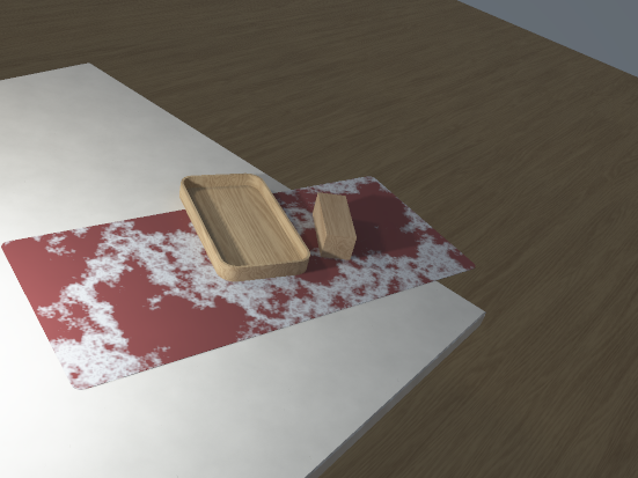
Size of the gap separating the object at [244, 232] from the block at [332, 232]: 30 mm
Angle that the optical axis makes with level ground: 34 deg
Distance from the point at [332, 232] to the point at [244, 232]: 135 mm
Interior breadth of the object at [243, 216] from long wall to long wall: 133 mm
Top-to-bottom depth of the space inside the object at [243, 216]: 21 mm
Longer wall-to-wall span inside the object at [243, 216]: 230 mm
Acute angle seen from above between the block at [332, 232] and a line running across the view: 83 deg
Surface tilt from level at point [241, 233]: 0 deg
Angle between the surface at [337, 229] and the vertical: 89 deg
